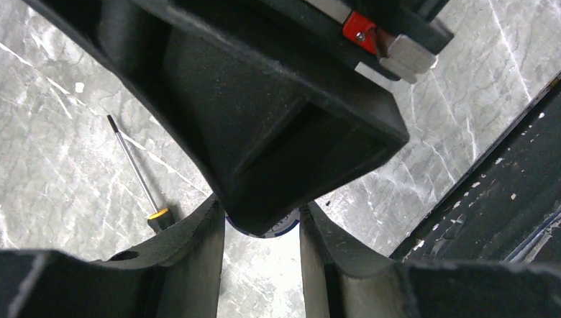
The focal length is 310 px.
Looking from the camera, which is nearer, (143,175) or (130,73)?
(130,73)

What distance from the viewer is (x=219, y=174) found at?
0.102 m

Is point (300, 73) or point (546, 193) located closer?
point (300, 73)

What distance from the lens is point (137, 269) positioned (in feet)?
0.169

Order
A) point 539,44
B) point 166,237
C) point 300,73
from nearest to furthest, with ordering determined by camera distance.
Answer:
point 300,73
point 166,237
point 539,44

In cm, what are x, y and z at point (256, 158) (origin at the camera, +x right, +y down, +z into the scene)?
(-0.7, 0.0, 9.4)

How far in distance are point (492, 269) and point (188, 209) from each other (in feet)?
0.721

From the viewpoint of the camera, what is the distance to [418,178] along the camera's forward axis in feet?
0.740

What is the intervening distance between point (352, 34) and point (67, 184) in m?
0.242

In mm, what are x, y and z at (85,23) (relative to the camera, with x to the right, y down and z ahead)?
(-40, -28, 63)

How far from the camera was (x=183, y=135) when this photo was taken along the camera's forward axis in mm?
89

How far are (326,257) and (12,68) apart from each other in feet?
0.844

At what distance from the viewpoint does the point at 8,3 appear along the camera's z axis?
0.207 metres

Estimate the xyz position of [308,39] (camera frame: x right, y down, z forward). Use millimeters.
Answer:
(6, -27, 71)

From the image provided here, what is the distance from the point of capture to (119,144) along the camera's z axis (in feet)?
0.734

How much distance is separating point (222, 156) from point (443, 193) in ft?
0.629

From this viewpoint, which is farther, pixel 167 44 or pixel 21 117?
pixel 21 117

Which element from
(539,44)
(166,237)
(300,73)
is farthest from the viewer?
(539,44)

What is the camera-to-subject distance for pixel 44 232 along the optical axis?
23.7cm

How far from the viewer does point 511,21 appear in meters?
0.206

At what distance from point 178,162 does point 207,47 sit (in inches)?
6.50

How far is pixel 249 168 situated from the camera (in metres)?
0.098

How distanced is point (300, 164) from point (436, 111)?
0.546 feet
